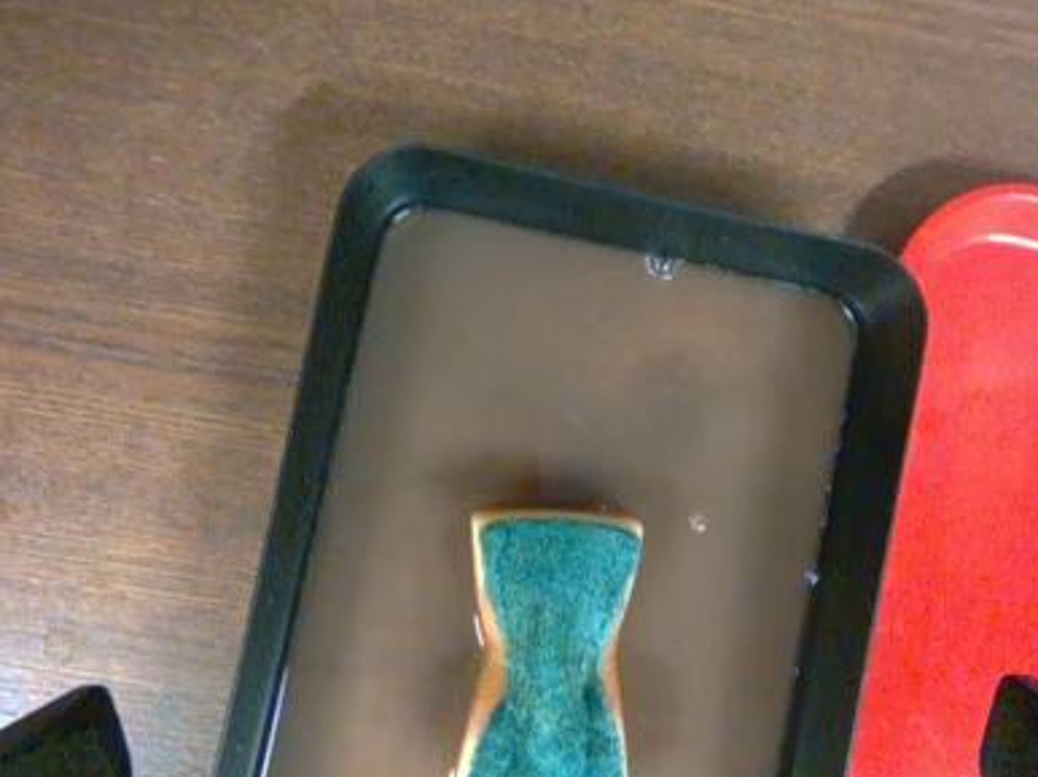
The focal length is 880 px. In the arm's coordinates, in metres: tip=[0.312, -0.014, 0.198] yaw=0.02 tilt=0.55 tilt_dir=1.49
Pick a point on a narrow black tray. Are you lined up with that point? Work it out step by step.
Narrow black tray: pixel (412, 178)
Spot straight below the gripper: (521, 580)
Gap right in the picture ≈ -0.037 m
Gap up in the picture ≈ 0.129 m
Picture right, in the arm's axes = (cos(yaw), sin(yaw)) = (cos(0.02), sin(0.02)) = (1.000, 0.020)
Picture up, in the arm's axes = (-sin(yaw), cos(yaw)) = (-0.020, 1.000)
Move = gap right × picture right + gap up × picture up = -0.037 × (1.000, 0.020) + 0.129 × (-0.020, 1.000) = (-0.040, 0.128) m
Target = tip + move = (0.312, -0.014) + (-0.040, 0.128) = (0.272, 0.114) m
Length of the move = √((-0.040)² + 0.128²) = 0.134 m
Lined up (within 0.02 m)? 0.134 ≥ 0.02, so no
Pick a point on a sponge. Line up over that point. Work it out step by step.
Sponge: pixel (555, 557)
Spot straight below the gripper: (521, 580)
Gap right in the picture ≈ 0.010 m
Gap up in the picture ≈ 0.008 m
Picture right, in the arm's axes = (cos(yaw), sin(yaw)) = (cos(0.02), sin(0.02)) = (1.000, 0.020)
Picture up, in the arm's axes = (-sin(yaw), cos(yaw)) = (-0.020, 1.000)
Move = gap right × picture right + gap up × picture up = 0.010 × (1.000, 0.020) + 0.008 × (-0.020, 1.000) = (0.010, 0.008) m
Target = tip + move = (0.312, -0.014) + (0.010, 0.008) = (0.322, -0.006) m
Length of the move = √(0.010² + 0.008²) = 0.013 m
Lined up to begin with (within 0.02 m)? 0.013 < 0.02, so yes
